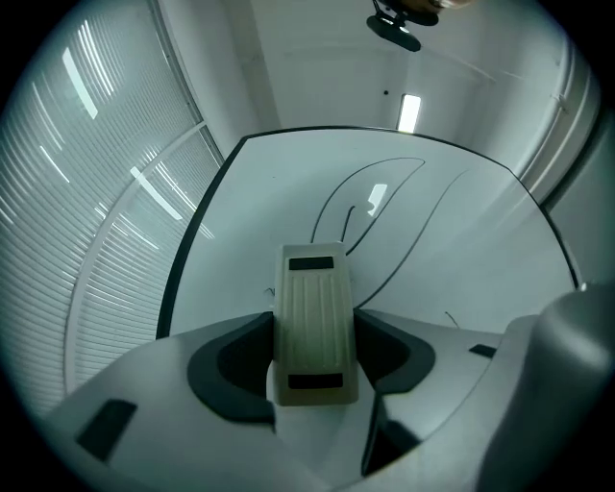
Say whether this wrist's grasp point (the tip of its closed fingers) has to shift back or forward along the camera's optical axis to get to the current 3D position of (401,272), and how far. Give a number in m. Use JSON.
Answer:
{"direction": "forward", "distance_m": 0.026}

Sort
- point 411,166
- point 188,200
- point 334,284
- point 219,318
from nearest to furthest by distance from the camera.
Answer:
1. point 334,284
2. point 219,318
3. point 411,166
4. point 188,200

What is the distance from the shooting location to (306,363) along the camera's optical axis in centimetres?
7.1

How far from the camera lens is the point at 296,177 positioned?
221 mm

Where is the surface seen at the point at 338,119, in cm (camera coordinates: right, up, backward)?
(38.0, 160.7, -153.1)

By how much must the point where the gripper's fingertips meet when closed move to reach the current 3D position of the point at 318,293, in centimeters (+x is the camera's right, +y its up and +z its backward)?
(-0.2, 1.9, 1.6)

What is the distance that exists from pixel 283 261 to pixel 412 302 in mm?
130

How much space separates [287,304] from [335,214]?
0.124 m

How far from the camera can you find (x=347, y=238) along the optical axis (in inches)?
6.25

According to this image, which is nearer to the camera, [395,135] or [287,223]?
[287,223]

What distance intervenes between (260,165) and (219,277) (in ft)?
0.700

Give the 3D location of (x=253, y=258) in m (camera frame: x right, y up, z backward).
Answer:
(-0.061, -0.018, -0.150)

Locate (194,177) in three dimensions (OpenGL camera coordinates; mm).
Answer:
(-720, 411, -721)

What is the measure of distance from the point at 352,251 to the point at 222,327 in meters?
0.131

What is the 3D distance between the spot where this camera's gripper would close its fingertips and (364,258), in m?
0.072

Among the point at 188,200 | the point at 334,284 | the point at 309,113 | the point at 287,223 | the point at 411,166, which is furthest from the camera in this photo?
the point at 309,113

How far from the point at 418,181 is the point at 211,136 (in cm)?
128.4

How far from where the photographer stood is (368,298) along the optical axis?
0.411 ft

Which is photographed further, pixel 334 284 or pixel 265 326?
pixel 334 284

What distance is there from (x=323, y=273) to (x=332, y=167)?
20.4 centimetres

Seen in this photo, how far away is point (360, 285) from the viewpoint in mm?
131

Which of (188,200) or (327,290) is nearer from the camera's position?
(327,290)

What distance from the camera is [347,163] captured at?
0.238 meters

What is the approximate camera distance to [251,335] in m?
0.063

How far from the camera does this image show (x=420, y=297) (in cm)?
12.1

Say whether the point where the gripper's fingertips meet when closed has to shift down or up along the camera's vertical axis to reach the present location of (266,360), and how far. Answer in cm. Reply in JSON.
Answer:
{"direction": "down", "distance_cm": 1.9}

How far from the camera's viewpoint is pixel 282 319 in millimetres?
85
